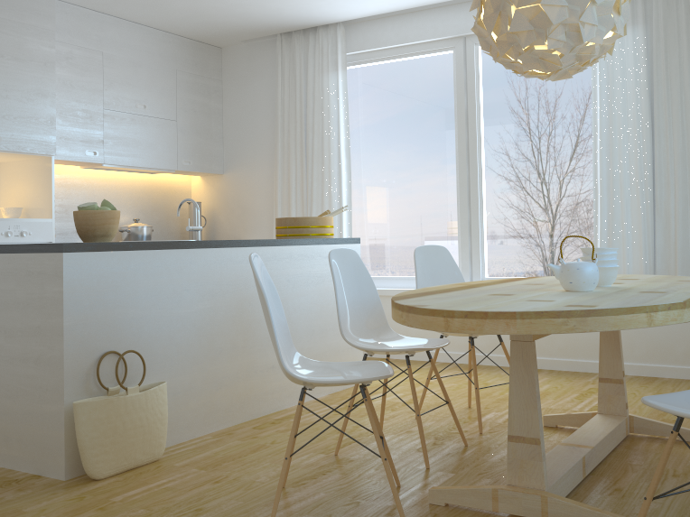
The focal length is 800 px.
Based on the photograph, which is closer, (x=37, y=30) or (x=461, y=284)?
(x=461, y=284)

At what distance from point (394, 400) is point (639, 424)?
1.43 m

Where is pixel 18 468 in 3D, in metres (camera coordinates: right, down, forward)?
(-1.37, 0.88, 3.38)

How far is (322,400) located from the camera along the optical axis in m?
4.75

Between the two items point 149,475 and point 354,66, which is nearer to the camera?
point 149,475

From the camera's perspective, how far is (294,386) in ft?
15.1

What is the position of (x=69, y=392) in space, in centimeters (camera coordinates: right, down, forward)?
(-111, 54, 324)

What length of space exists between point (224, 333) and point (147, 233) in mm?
2677

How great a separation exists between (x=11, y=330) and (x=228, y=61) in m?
4.26

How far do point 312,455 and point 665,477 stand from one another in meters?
1.43

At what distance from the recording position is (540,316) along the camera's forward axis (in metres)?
2.30

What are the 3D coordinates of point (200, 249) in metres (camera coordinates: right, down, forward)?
(-0.71, -0.05, 3.92)

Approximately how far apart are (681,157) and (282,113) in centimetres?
319

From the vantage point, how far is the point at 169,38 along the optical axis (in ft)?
21.5

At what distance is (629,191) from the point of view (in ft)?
17.3

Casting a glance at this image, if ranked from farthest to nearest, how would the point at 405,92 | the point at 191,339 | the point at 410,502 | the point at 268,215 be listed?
the point at 268,215 > the point at 405,92 > the point at 191,339 > the point at 410,502

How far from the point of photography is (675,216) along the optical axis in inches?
203

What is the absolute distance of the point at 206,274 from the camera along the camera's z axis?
13.0ft

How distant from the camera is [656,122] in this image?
5.18m

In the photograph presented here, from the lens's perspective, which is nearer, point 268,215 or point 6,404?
point 6,404

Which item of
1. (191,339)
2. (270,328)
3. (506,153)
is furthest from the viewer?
(506,153)

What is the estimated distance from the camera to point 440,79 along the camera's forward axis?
6.13 metres

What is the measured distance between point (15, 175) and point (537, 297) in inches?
162
